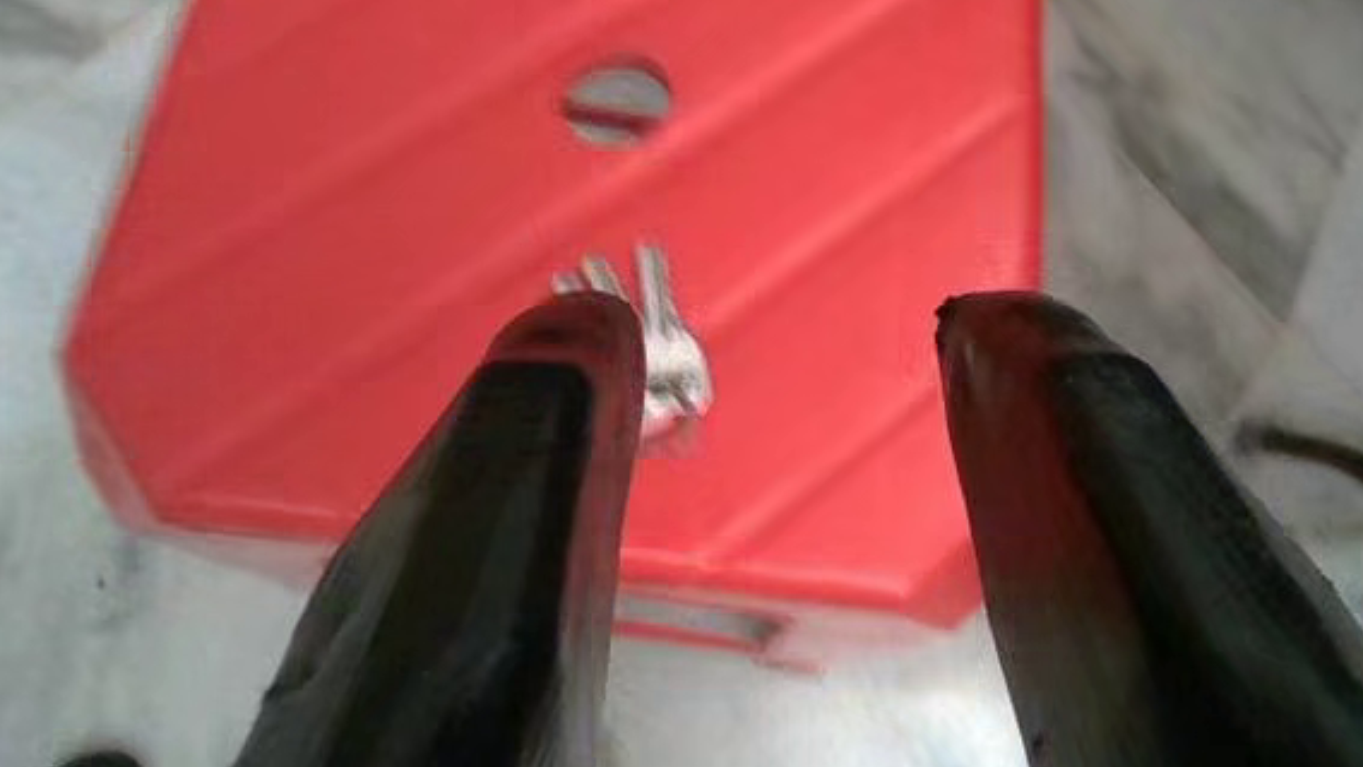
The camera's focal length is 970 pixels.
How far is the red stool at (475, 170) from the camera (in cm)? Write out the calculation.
True size ~ 25.7 cm
Edges: (153, 112), (1037, 273)
Size in the image = sqrt((1037 - 153)**2 + (273 - 112)**2) = 899 px
Depth = focal length * true size / size in the image = 970 * 25.7 / 899 = 27.7 cm
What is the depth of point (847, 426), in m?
0.26
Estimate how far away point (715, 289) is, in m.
0.27
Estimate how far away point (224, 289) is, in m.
0.26
